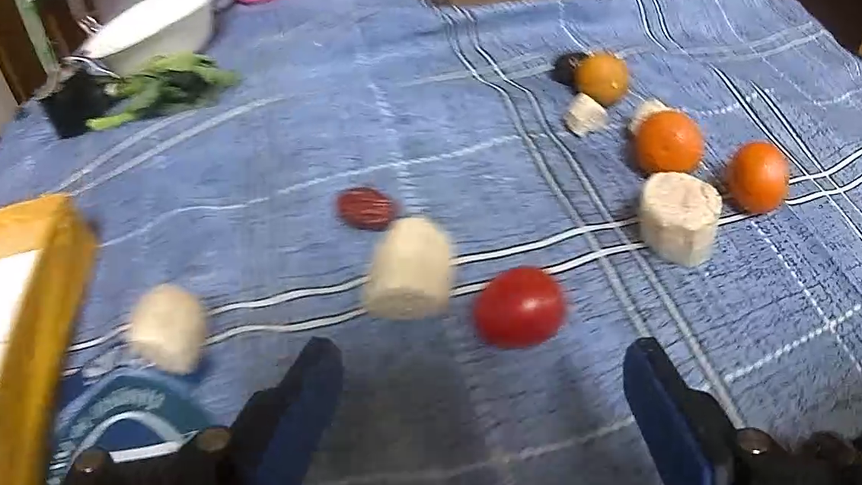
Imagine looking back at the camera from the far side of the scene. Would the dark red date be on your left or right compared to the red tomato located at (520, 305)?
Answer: right
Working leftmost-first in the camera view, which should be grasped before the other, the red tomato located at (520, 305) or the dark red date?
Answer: the dark red date
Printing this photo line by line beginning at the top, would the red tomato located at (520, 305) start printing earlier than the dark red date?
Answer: no
